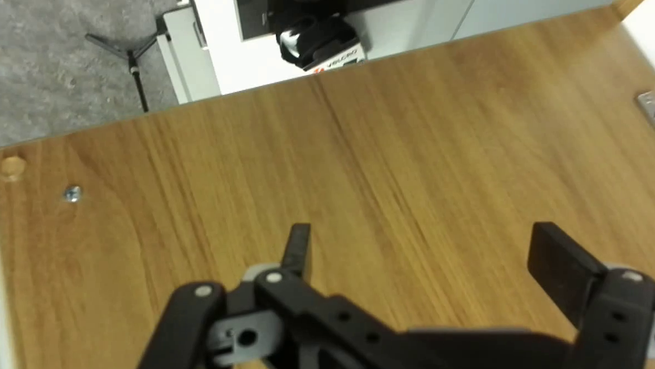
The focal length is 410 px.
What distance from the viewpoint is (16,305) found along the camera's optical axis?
0.192 meters

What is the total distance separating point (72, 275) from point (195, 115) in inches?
4.16

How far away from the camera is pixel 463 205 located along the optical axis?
0.849ft

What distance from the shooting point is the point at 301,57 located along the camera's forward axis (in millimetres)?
1094

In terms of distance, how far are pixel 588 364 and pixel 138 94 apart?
2420 mm

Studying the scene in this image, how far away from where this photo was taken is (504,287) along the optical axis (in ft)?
0.799

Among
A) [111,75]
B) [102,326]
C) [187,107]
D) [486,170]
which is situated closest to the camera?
[102,326]

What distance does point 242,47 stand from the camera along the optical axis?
1.068m

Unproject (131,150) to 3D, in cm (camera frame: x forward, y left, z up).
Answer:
(22.9, 10.9, 1.9)

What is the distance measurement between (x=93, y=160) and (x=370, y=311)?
171mm

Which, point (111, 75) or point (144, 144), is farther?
point (111, 75)

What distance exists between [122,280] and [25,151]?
88mm

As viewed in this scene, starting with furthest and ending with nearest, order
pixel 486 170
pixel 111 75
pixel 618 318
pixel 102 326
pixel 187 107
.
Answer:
pixel 111 75 → pixel 486 170 → pixel 187 107 → pixel 102 326 → pixel 618 318

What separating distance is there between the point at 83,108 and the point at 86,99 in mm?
53

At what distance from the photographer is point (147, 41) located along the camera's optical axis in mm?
2319

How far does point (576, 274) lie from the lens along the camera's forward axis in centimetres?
12.5

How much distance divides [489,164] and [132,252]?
0.226 metres

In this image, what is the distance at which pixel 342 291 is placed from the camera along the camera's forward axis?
0.223 metres

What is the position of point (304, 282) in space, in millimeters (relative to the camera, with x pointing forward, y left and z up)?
(115, 6, -28)

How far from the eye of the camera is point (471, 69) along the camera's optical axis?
0.306 m

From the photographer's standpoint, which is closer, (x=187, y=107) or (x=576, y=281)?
(x=576, y=281)

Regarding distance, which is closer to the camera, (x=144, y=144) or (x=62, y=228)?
(x=62, y=228)

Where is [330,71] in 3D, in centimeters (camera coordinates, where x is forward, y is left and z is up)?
(27.7, -0.2, 7.7)
